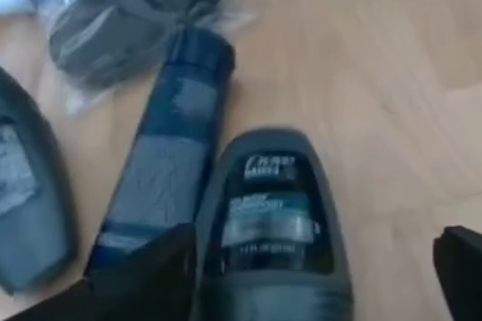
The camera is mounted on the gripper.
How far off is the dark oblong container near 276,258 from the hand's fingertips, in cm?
1.1 cm.
